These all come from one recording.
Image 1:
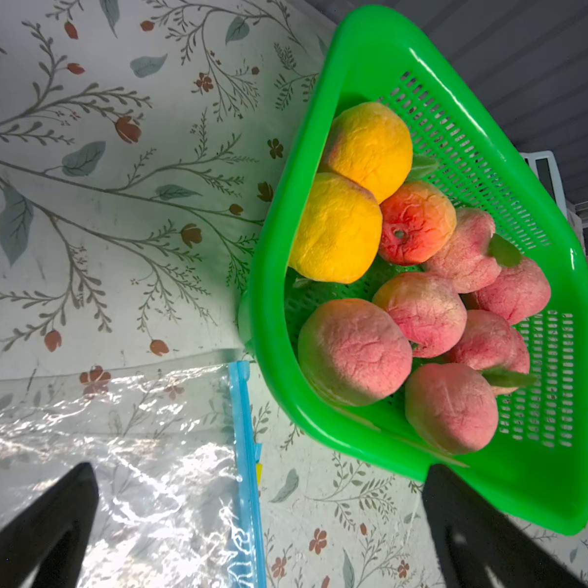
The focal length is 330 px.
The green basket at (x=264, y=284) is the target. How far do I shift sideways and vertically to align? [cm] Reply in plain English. The alignment correction needed for the green basket at (x=264, y=284) in the gripper frame is 0.0 centimeters to the right and 2.6 centimeters up.
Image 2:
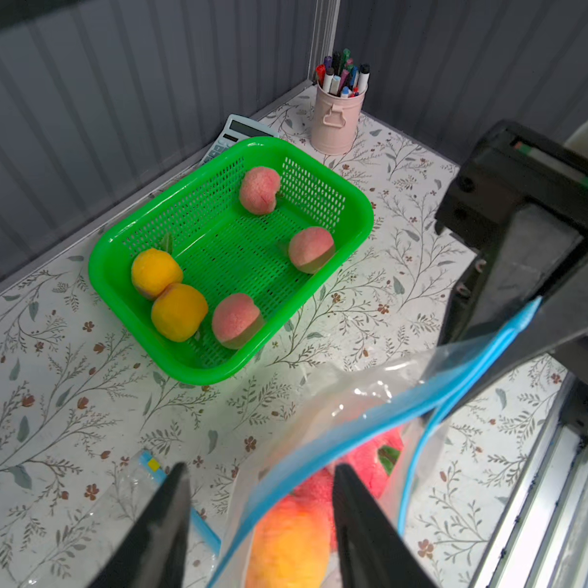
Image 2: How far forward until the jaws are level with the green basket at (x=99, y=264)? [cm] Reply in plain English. Moving straight along its axis, the tool tip reaches the level of the green basket at (x=99, y=264) after 34.1 centimeters.
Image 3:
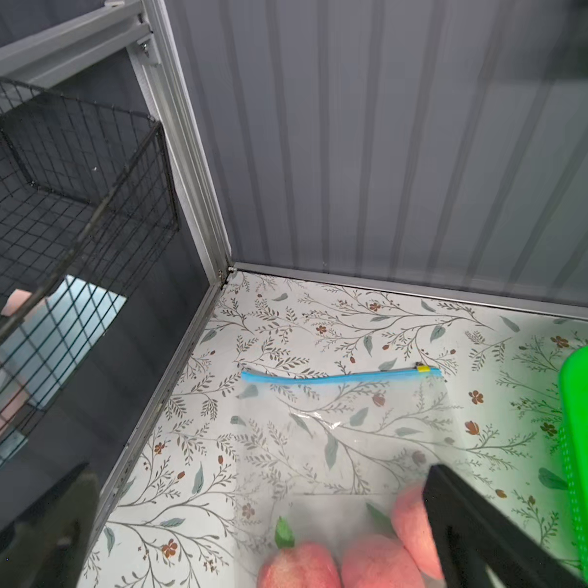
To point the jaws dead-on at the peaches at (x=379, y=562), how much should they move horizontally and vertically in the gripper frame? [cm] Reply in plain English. Relative to where the gripper currently aims, the peaches at (x=379, y=562) lie 9.8 centimeters to the right and 23.1 centimeters down.
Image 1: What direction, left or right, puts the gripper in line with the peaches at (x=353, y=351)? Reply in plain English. Relative to the gripper, the peaches at (x=353, y=351) are on the right.
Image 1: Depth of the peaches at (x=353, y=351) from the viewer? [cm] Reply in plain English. The camera's distance to the peaches at (x=353, y=351) comes out to 20.4 centimeters.
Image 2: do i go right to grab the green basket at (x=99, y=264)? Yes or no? No.
